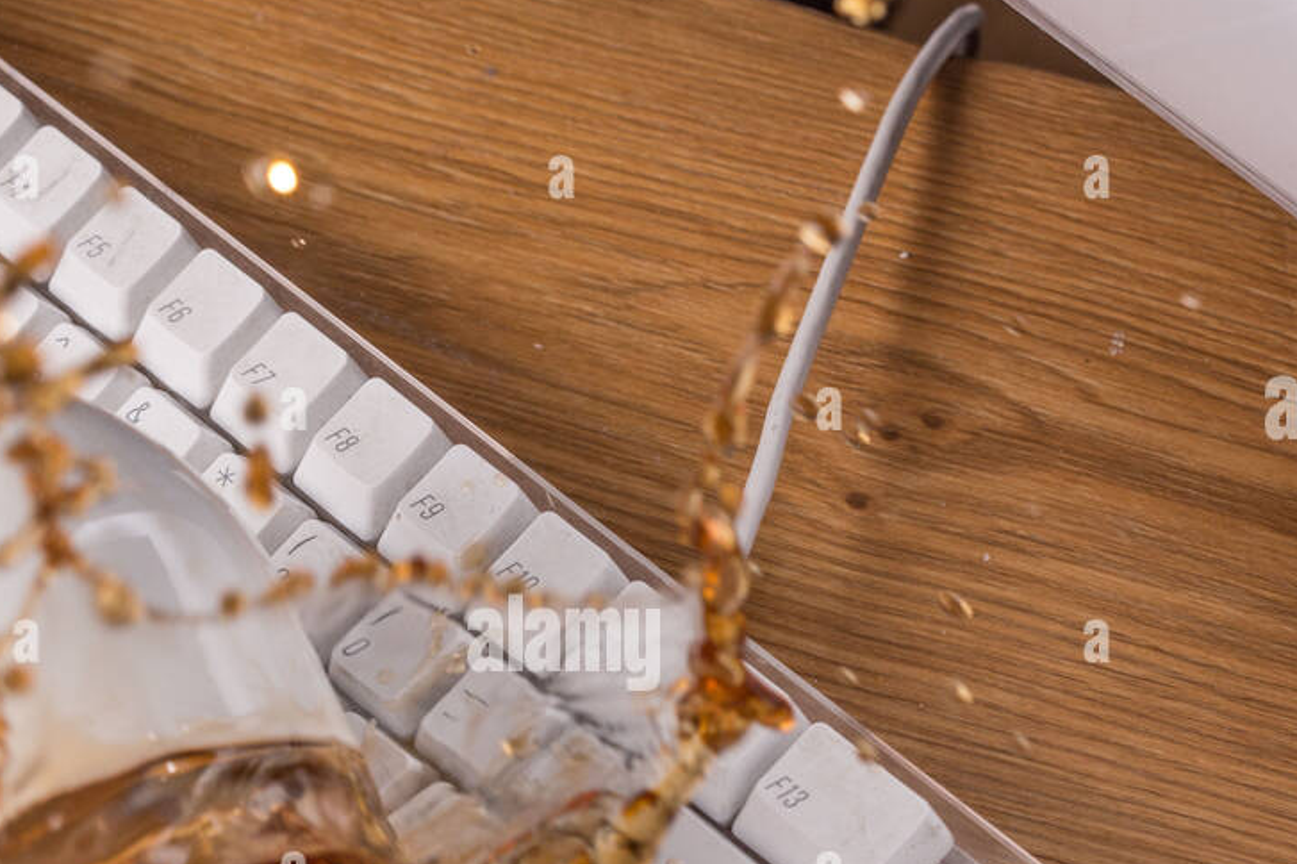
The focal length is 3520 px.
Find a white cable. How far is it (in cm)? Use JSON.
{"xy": [842, 265], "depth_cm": 62.7}
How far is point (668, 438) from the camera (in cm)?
64.2
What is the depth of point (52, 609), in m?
0.500
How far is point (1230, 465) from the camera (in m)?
0.636
